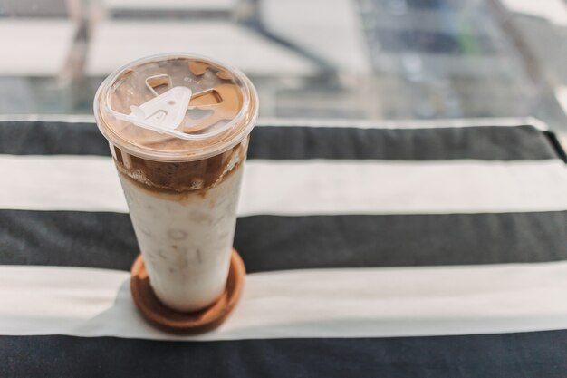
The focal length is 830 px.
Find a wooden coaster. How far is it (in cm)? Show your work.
Pixel: (187, 318)
Opposite edges: (136, 304), (239, 298)
Apparent size = √((239 − 136)² + (304 − 298)²) = 103 px
True size ≈ 8.1 cm
Distance = focal length × true size ÷ apparent size = 830 × 8.1 ÷ 103 = 65.3 cm
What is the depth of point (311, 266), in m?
0.70
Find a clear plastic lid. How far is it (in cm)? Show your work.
Pixel: (176, 108)
Opposite edges: (94, 108), (257, 106)
Apparent size = √((257 − 94)² + (108 − 106)²) = 163 px
True size ≈ 10.2 cm
Distance = focal length × true size ÷ apparent size = 830 × 10.2 ÷ 163 = 51.9 cm
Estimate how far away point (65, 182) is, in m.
0.75
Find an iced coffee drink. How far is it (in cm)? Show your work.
Pixel: (179, 167)
Opposite edges: (170, 54), (192, 310)
Apparent size = √((192 − 170)² + (310 − 54)²) = 257 px
True size ≈ 16.4 cm
Distance = focal length × true size ÷ apparent size = 830 × 16.4 ÷ 257 = 53.0 cm
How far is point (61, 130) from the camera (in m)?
0.80
